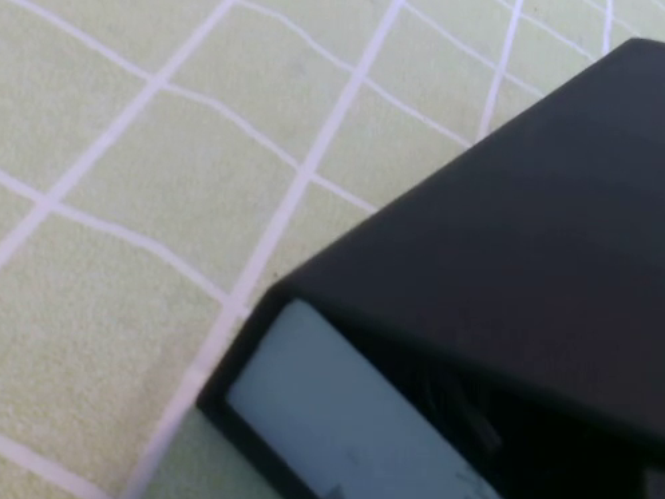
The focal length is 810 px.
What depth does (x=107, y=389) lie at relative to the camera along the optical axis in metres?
0.134

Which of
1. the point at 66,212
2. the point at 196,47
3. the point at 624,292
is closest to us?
the point at 624,292

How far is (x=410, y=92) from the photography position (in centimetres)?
23.3

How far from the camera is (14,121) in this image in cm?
16.2

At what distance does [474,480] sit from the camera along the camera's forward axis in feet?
0.372

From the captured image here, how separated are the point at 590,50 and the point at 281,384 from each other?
23.1cm

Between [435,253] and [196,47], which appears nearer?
[435,253]

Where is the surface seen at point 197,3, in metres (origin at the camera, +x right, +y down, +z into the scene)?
(-0.035, -0.063, 0.213)

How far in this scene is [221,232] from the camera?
6.57 inches

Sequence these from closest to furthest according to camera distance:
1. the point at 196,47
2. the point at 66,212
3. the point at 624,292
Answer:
the point at 624,292 → the point at 66,212 → the point at 196,47

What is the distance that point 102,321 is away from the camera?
14.1cm

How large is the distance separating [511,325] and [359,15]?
154mm

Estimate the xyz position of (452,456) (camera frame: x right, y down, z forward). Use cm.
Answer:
(1.7, 3.0, 11.5)

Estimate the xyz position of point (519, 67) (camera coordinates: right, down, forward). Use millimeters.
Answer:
(62, -60, 271)

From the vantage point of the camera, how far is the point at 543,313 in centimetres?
11.6

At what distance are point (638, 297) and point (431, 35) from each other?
15.7 centimetres

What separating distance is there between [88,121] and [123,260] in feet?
0.119

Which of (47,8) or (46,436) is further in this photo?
(47,8)

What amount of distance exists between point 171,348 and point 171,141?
0.174 feet

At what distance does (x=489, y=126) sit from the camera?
0.241 metres

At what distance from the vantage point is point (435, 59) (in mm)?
249
